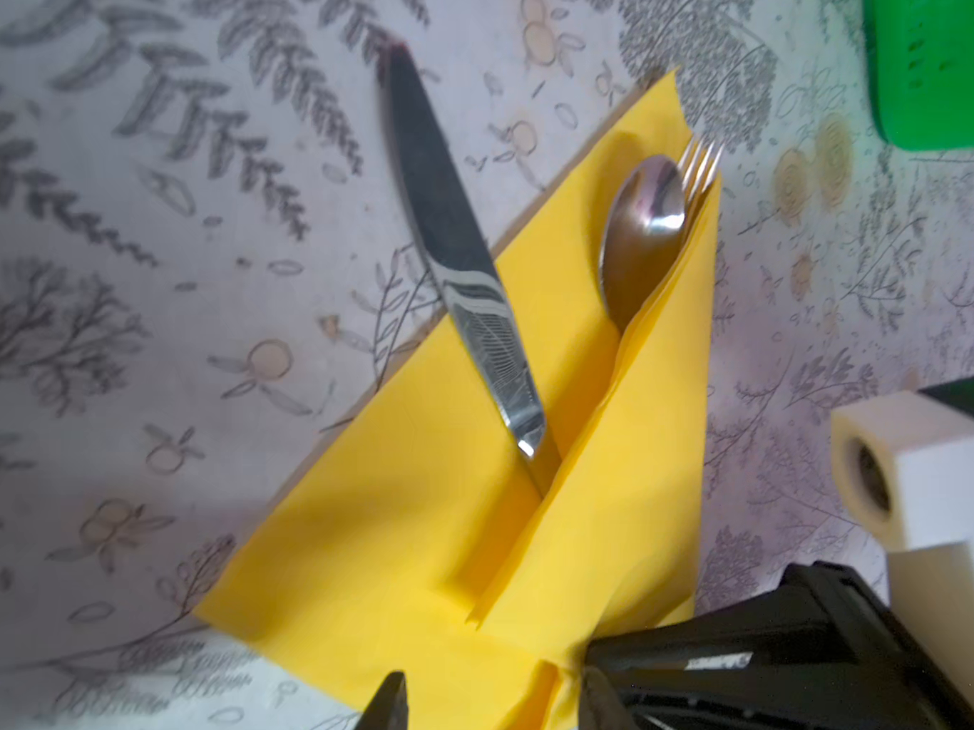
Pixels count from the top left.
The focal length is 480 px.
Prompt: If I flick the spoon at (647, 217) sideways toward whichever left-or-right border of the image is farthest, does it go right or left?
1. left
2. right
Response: 1.

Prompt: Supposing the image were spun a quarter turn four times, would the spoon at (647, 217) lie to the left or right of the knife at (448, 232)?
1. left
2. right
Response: 2.

